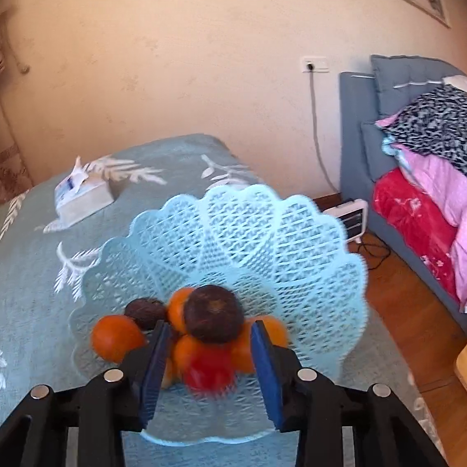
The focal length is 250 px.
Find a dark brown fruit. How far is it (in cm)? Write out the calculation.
Location: (214, 317)
Endpoints: (183, 314), (243, 314)
Apparent span = 243 - 183 = 60 px
Actual span ≈ 3.6 cm
Distance from the camera = focal length × actual span / apparent span = 250 × 3.6 / 60 = 15.0 cm
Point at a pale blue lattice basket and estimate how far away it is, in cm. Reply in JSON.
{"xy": [280, 253], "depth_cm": 21.5}
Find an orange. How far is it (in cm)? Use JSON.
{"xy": [115, 333], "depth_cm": 15.5}
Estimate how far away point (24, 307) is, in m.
0.26
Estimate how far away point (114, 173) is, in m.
0.48
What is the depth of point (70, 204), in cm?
35.9
